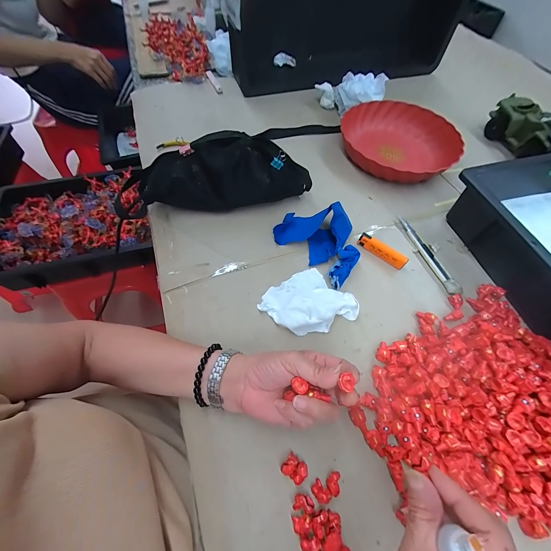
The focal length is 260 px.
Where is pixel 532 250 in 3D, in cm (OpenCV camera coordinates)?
(33.4, -3.3, 33.9)

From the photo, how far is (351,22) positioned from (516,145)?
514 mm

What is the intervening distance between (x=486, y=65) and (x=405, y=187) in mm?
664

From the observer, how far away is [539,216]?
47.7 cm

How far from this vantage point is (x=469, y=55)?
2.516 feet

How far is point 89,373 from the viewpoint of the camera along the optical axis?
0.324m

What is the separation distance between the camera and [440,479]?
180mm

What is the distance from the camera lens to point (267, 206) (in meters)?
0.467

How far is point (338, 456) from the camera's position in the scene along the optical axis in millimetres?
292

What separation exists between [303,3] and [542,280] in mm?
741

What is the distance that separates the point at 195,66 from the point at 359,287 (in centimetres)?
70.4

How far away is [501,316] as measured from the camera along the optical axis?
368mm

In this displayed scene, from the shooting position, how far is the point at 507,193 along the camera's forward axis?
0.473 m

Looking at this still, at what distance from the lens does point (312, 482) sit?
0.914 feet

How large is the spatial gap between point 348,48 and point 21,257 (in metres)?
1.029

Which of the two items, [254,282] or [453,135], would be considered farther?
[453,135]

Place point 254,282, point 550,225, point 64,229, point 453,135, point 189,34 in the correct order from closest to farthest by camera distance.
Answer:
point 254,282 → point 550,225 → point 453,135 → point 64,229 → point 189,34

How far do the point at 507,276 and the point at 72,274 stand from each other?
87.8 centimetres

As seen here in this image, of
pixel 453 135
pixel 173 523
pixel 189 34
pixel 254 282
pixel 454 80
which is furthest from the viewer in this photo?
pixel 454 80

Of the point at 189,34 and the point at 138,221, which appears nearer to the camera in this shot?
the point at 138,221

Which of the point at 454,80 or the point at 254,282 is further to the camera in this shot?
the point at 454,80

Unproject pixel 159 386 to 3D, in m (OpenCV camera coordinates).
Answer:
(-0.137, 0.131, 0.307)

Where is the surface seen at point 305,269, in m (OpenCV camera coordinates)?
(0.047, -0.009, 0.404)
